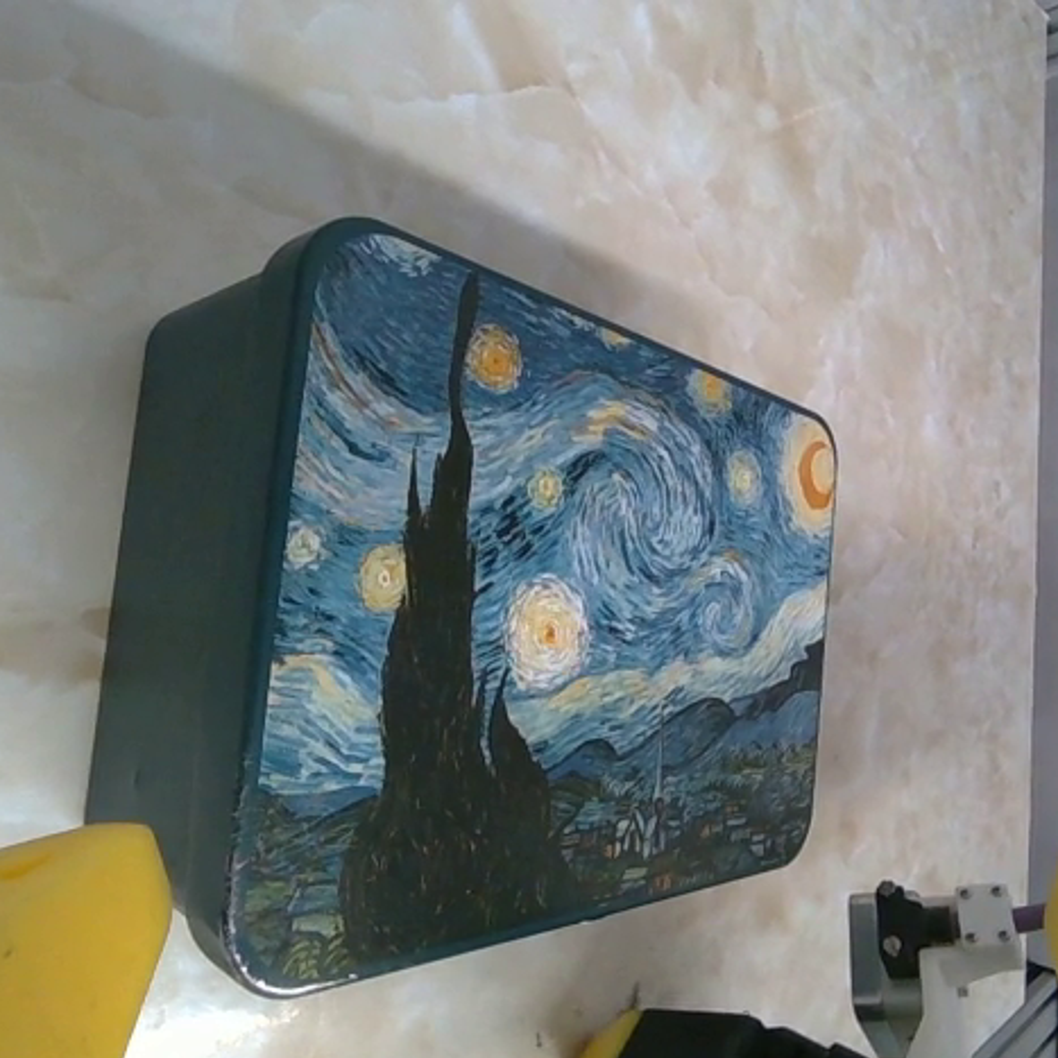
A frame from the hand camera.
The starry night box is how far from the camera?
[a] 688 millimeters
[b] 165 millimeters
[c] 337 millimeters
b
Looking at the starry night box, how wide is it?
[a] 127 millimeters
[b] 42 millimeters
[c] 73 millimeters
a
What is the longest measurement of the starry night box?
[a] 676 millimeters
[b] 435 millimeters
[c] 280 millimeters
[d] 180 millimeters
d
